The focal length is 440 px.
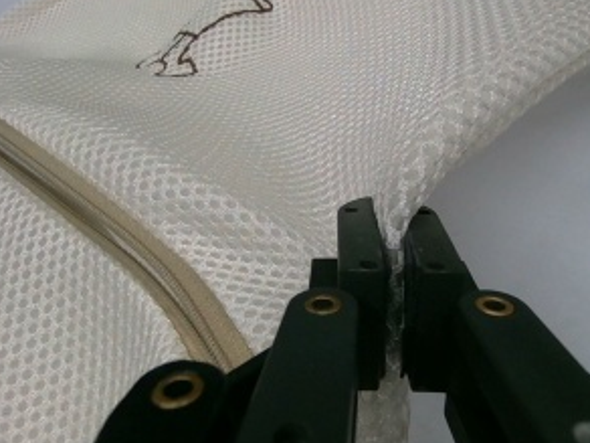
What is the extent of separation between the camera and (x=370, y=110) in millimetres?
176

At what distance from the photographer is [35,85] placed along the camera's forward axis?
22.4 cm

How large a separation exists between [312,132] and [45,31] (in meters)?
0.23

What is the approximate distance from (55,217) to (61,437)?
0.08m

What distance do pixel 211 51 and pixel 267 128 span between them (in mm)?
72

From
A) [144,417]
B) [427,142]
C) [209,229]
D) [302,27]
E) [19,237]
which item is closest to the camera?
[144,417]

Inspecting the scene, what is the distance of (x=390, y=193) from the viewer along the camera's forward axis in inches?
3.84

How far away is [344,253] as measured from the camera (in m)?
0.08

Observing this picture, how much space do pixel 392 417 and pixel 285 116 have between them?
5.59 inches

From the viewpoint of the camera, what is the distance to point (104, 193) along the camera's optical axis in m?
0.15

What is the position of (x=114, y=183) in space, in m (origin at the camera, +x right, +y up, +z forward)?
(-0.059, 0.013, 0.152)

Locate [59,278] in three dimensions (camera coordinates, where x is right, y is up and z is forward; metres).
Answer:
(-0.072, -0.018, 0.145)

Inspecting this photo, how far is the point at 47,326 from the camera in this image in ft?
0.45

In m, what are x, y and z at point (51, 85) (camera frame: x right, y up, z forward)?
(-0.116, 0.065, 0.224)

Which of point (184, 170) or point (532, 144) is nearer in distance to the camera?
point (184, 170)

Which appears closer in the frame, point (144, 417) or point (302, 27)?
point (144, 417)

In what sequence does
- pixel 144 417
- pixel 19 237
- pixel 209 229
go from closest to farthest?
1. pixel 144 417
2. pixel 209 229
3. pixel 19 237

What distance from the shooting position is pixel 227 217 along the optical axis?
12.5 centimetres

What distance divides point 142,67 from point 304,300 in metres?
0.22

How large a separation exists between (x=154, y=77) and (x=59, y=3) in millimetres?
151

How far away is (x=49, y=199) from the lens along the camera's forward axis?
6.64 inches

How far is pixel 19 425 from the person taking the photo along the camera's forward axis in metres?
0.12

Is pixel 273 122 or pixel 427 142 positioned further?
pixel 273 122
